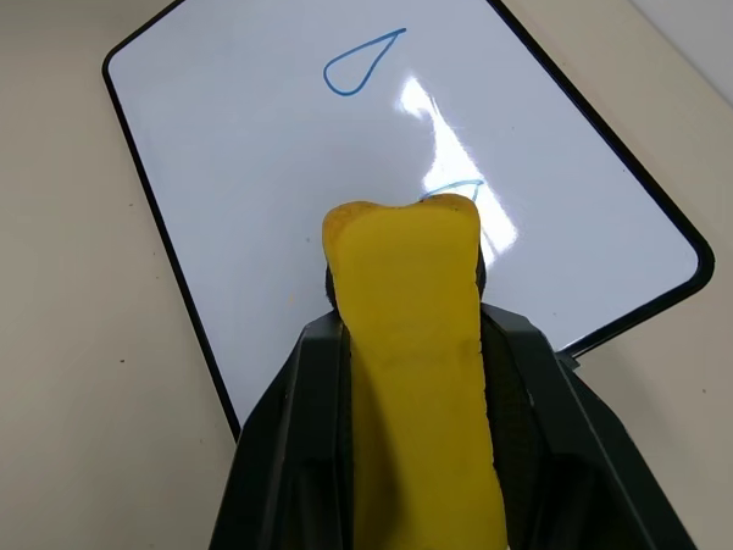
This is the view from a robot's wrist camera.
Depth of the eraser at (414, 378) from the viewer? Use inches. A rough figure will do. 3in
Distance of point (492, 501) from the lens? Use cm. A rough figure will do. 8cm
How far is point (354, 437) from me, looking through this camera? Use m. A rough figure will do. 0.08m
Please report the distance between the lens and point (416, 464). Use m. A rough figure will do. 0.08m
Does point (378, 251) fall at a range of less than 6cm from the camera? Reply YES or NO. NO
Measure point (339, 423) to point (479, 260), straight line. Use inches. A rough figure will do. 2in
